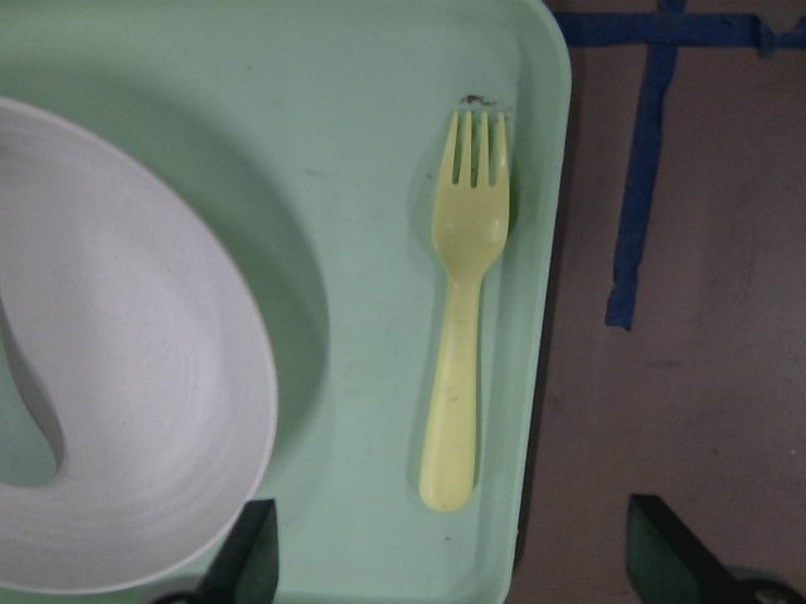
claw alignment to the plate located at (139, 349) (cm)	left 11.6, up 3.3
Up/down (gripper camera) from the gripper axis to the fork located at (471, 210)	up
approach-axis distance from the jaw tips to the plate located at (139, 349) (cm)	7.0
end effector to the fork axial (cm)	4.8
